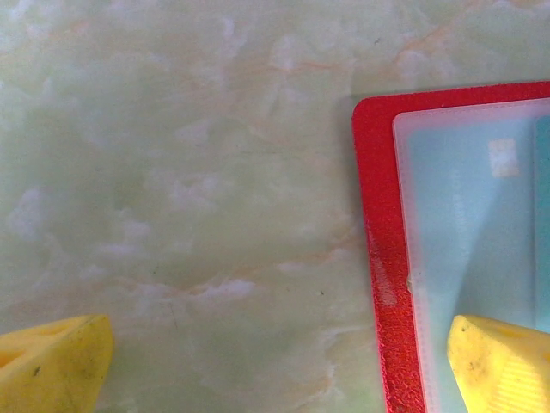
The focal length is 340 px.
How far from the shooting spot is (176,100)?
10.5cm

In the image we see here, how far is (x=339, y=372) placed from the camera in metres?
0.097

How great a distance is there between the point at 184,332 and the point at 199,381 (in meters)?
0.015

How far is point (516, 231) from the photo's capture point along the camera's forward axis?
99 millimetres

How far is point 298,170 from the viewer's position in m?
0.103

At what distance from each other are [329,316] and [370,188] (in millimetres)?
40

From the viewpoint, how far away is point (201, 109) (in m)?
0.105

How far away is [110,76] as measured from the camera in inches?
4.16

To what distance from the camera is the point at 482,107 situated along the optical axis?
10.3 centimetres

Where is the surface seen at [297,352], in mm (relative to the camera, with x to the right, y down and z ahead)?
(7, 42, 97)

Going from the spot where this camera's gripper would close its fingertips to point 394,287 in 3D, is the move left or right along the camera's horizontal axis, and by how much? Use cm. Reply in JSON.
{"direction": "right", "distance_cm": 3.4}

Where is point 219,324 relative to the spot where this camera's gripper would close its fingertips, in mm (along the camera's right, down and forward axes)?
(-17, 5, 3)

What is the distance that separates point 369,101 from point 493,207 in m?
0.049

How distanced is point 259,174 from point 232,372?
0.058 metres

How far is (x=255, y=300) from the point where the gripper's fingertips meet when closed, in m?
0.008

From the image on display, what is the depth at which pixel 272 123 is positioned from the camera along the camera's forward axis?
104 mm

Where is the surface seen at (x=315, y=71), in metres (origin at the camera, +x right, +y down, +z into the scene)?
(0.013, -0.042, 0.106)

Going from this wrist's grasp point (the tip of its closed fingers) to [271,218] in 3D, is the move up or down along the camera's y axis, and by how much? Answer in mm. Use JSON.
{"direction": "up", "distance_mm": 26}

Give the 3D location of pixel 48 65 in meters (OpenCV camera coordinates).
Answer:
(-0.072, -0.044, 0.106)

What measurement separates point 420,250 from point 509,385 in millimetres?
38

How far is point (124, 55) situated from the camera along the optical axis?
10.6 centimetres

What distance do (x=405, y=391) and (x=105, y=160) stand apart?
4.40 inches
